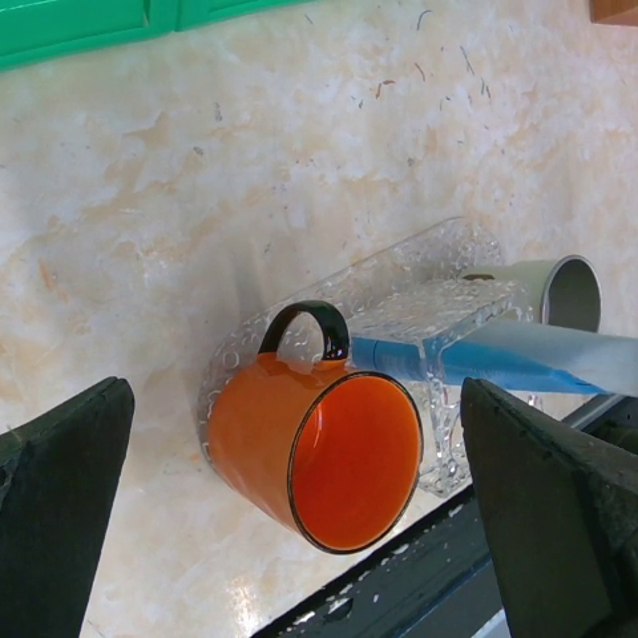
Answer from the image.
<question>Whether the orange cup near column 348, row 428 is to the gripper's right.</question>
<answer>yes</answer>
